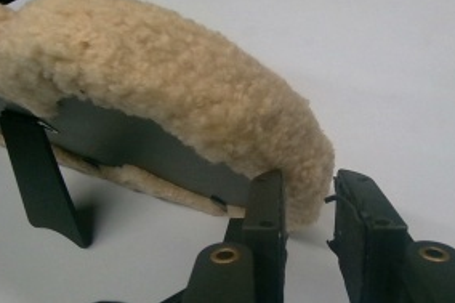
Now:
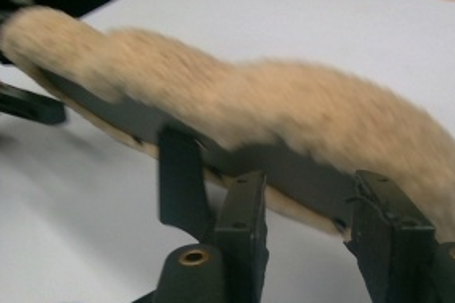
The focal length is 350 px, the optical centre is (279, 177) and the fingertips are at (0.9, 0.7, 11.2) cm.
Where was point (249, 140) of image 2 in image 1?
[46, 99]
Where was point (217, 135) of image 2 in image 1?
[17, 99]
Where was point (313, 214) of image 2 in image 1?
[192, 194]
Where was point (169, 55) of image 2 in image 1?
out of view
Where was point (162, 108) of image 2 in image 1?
out of view
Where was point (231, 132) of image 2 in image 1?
[19, 89]
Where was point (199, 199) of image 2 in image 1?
[61, 193]
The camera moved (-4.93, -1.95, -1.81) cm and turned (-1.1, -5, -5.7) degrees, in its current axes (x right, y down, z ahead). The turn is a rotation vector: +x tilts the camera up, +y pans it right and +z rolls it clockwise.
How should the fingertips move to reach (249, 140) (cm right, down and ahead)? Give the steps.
In image 1: (46, 99)
Lens distortion: small
Corrected for the turn = (46, 99) rotated by (1.1, 5, 5.7) degrees = (95, 76)
Disparity in x = 95 - 249 = -154 px
Pixels from centre = 95 - 279 = -184 px
Depth = (focal length * move right - pixels from centre * move ahead) / disparity = (350 * (-4.93) - (-184) * (-1.81)) / (-154) = (-1725.5 - 333.04) / (-154) = -2058.54 / (-154) = 13.4 cm
Right of the camera = (x - centre x) * depth / focal length = (249 - 279) * 13.4 / 350 = -1.1 cm
Down from the camera = (y - centre y) * depth / focal length = (140 - 177) * 13.4 / 350 = -1.4 cm
From the fingertips = (right, down, depth) - fingertips = (-1.1, -1.4, 13.4) - (0.9, 0.7, 11.2) = (-2.0, -2.1, 2.2) cm
Between the fingers? no
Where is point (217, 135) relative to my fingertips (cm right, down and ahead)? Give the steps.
In image 1: (17, 99)
Lens distortion: small
Corrected for the turn = (17, 99) rotated by (1.1, 5, 5.7) degrees = (69, 74)
Disparity in x = 69 - 217 = -148 px
Pixels from centre = 69 - 279 = -210 px
Depth = (focal length * move right - pixels from centre * move ahead) / disparity = (350 * (-4.93) - (-210) * (-1.81)) / (-148) = (-1725.5 - 380.1) / (-148) = -2105.6 / (-148) = 14.2 cm
Right of the camera = (x - centre x) * depth / focal length = (217 - 279) * 14.2 / 350 = -2.5 cm
Down from the camera = (y - centre y) * depth / focal length = (135 - 177) * 14.2 / 350 = -1.7 cm
From the fingertips = (right, down, depth) - fingertips = (-2.5, -1.7, 14.2) - (0.9, 0.7, 11.2) = (-3.4, -2.4, 3.0) cm
Between the fingers? no
